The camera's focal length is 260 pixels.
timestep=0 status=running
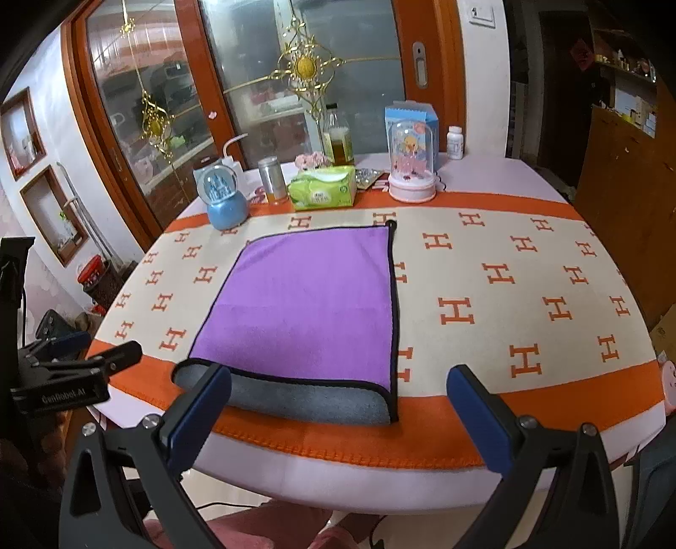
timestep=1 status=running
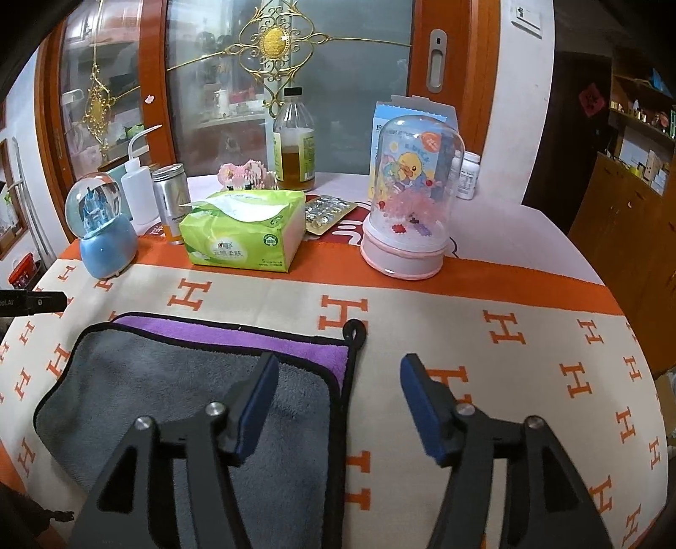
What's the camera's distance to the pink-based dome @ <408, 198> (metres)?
0.244

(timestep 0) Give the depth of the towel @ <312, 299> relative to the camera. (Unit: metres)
0.371

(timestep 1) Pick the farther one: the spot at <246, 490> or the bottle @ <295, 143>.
bottle @ <295, 143>

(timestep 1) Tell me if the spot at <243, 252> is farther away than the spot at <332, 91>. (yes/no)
No

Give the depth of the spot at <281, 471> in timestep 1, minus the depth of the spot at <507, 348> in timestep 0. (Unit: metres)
-0.142

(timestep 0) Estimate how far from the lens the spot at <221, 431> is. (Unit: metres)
0.256

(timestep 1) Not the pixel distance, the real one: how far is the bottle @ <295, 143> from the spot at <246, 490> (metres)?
0.465

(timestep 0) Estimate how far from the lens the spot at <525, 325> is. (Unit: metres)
0.285

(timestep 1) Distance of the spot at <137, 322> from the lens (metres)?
0.214

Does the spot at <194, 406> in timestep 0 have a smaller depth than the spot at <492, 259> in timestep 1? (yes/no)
Yes

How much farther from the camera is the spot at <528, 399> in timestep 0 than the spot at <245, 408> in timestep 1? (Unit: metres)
0.145

